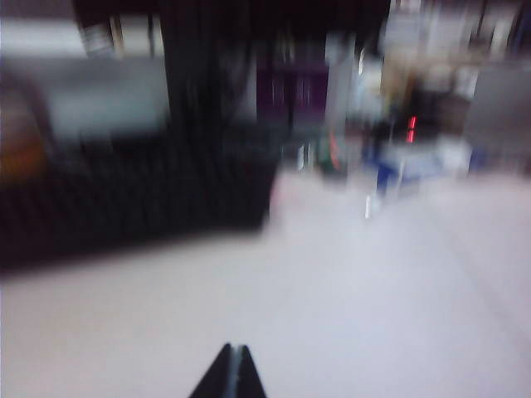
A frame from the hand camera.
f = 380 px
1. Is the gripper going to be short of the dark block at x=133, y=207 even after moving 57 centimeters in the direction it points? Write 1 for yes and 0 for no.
0
